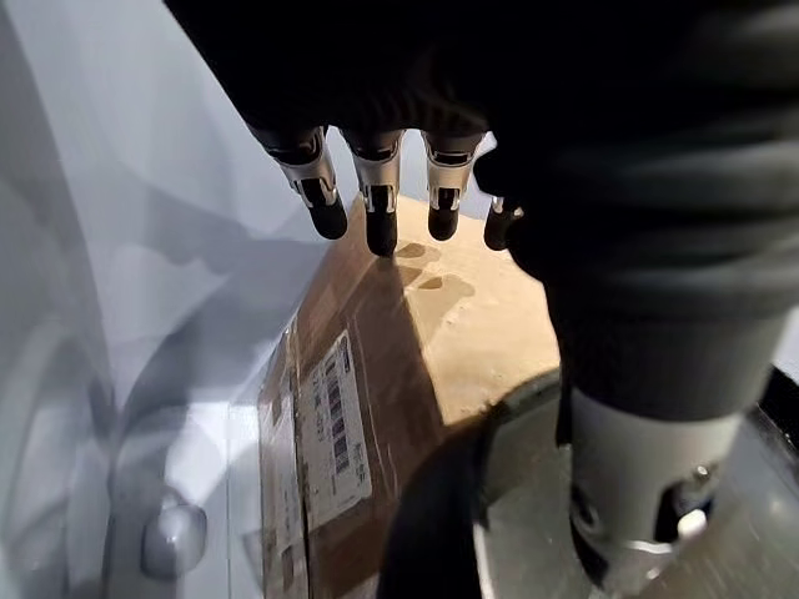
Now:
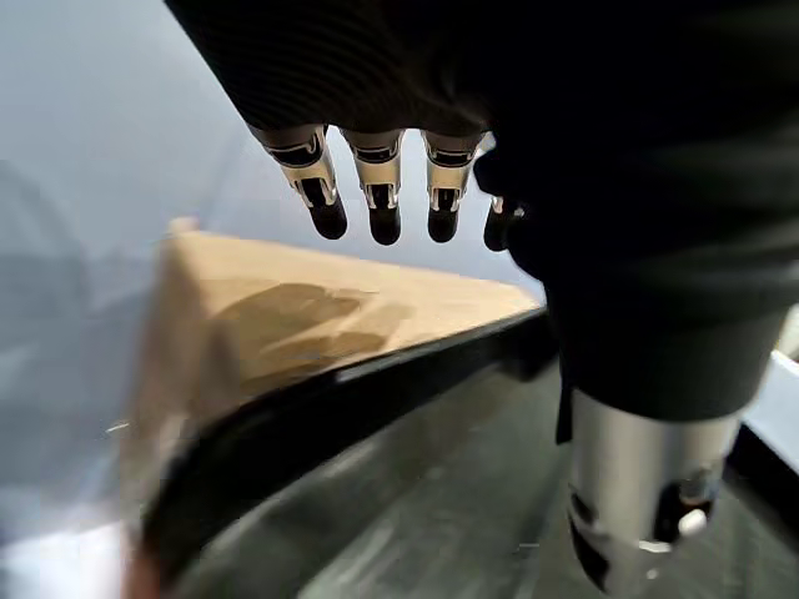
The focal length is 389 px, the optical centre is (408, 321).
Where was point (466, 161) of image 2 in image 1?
on the gripper
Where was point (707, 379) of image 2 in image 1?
on the gripper
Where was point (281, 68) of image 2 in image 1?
on the gripper
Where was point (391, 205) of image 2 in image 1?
on the gripper
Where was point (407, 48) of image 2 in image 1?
on the gripper
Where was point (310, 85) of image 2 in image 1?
on the gripper
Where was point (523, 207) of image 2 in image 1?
on the gripper
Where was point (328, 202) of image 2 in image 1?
on the gripper
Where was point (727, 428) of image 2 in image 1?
on the gripper
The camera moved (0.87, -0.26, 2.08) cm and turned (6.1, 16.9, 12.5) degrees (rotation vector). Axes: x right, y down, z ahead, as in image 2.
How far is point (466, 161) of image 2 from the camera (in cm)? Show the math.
Match in image 1: it moves with the camera, so can't triangulate
Depth by eye ≈ 13.0 cm
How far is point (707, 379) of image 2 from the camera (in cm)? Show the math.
Match in image 1: it moves with the camera, so can't triangulate
Depth by eye ≈ 5.8 cm
